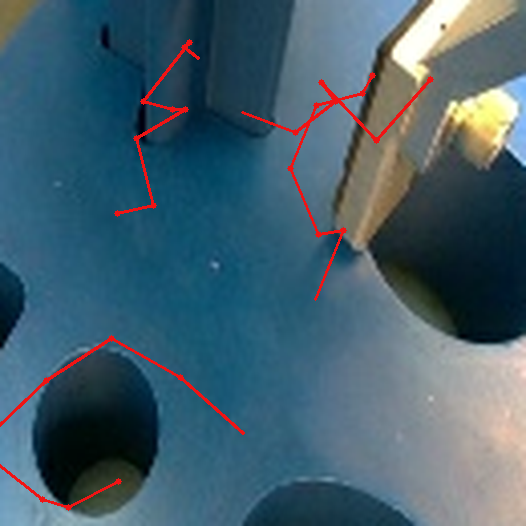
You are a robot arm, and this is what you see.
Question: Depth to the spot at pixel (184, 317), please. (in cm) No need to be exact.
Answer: ~12 cm

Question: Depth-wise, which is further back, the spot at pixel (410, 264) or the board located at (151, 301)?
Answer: the spot at pixel (410, 264)

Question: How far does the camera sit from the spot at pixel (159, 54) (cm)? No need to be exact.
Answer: ~12 cm

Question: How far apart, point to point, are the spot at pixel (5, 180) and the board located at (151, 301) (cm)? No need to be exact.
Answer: ~4 cm

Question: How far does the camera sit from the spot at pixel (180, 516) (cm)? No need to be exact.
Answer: ~11 cm

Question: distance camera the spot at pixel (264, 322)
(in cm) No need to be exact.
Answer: ~13 cm

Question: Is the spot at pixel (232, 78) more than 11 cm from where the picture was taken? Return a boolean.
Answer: true

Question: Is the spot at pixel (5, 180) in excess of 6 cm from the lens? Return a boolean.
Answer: true

